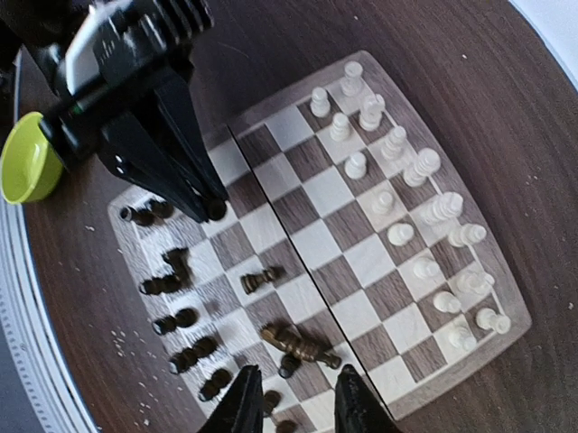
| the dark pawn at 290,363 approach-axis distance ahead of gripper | 8.0 cm |
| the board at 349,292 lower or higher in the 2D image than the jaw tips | Higher |
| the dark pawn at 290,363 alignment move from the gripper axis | Left 0.4 cm, down 9.1 cm |
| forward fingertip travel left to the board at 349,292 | 11.6 cm |
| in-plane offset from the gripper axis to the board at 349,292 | Right 4.0 cm, down 5.5 cm |
